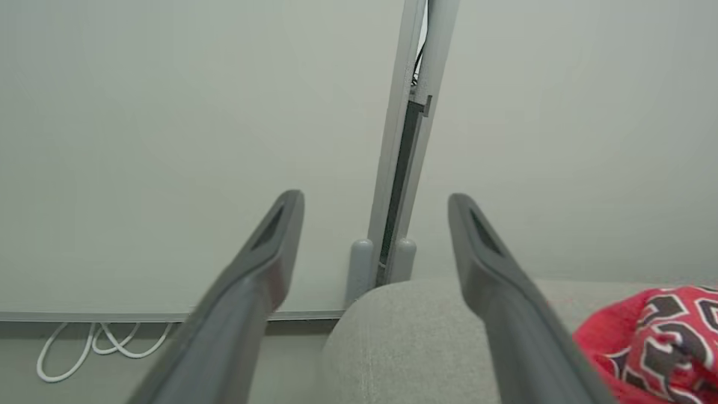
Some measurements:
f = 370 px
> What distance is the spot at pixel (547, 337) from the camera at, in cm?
6.1 centimeters.
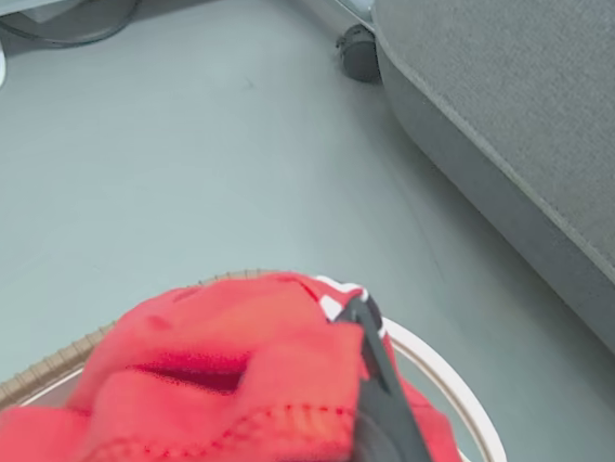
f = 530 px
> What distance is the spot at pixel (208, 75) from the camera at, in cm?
59.9 centimeters.
